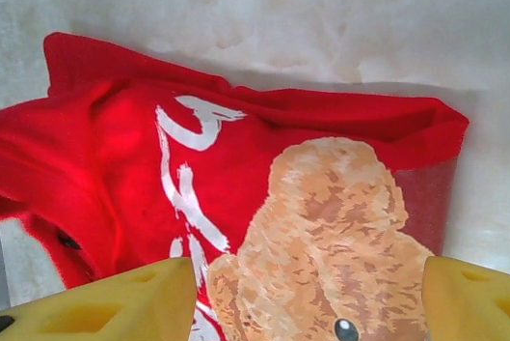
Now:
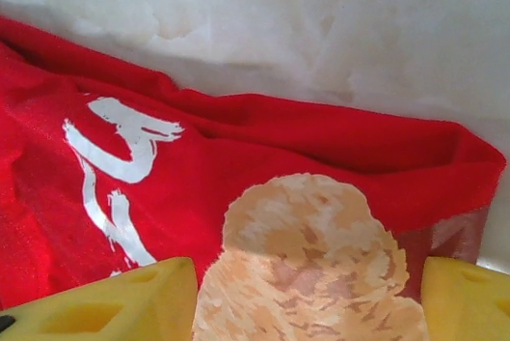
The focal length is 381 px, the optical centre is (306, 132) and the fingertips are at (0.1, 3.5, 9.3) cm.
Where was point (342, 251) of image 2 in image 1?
[356, 186]
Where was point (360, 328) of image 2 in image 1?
[369, 250]
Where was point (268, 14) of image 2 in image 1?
[299, 25]
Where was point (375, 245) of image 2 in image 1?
[379, 181]
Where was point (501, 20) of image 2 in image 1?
[460, 18]
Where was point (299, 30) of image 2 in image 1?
[322, 34]
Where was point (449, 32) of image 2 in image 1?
[426, 28]
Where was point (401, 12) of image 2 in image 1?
[393, 16]
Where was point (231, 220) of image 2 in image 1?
[275, 171]
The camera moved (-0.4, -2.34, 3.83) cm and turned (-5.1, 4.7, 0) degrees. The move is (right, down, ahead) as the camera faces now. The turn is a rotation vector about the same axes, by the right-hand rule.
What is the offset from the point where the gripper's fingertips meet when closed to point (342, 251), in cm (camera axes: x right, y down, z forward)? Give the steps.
Match in image 1: (356, 186)
Lens distortion: small
Without the rotation = (356, 186) rotated by (5.1, -4.7, 0) degrees = (324, 151)
Shift in y = 151 − 251 = -100 px
Pixels from centre = 151 − 132 = 19 px
Depth = (focal length × move down − pixels from centre × move ahead) ÷ shift = (381 × (-2.34) − 19 × 3.83) ÷ (-100) = (-891.54 − 72.77) ÷ (-100) = -964.31 ÷ (-100) = 9.6 cm
Right of the camera = (x − centre x) × depth ÷ focal length = (342 − 306) × 9.6 ÷ 381 = 0.9 cm
Down from the camera = (y − centre y) × depth ÷ focal length = (251 − 132) × 9.6 ÷ 381 = 3.0 cm
Offset = (right, down, depth) − fingertips = (0.9, 3.0, 9.6) − (0.1, 3.5, 9.3) = (0.8, -0.5, 0.3) cm
Between the fingers? maybe
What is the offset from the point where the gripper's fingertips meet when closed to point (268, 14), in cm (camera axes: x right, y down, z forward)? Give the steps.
Match in image 1: (299, 25)
Lens distortion: small
Without the rotation = (299, 25) rotated by (5.1, -4.7, 0) degrees = (267, -13)
Shift in y = -13 − 14 = -27 px
Pixels from centre = -13 − 132 = -145 px
Depth = (focal length × move down − pixels from centre × move ahead) ÷ shift = (381 × (-2.34) − (-145) × 3.83) ÷ (-27) = (-891.54 − (-555.35)) ÷ (-27) = -336.19 ÷ (-27) = 12.5 cm
Right of the camera = (x − centre x) × depth ÷ focal length = (268 − 306) × 12.5 ÷ 381 = -1.2 cm
Down from the camera = (y − centre y) × depth ÷ focal length = (14 − 132) × 12.5 ÷ 381 = -3.9 cm
Offset = (right, down, depth) − fingertips = (-1.2, -3.9, 12.5) − (0.1, 3.5, 9.3) = (-1.3, -7.4, 3.2) cm
Between the fingers? no
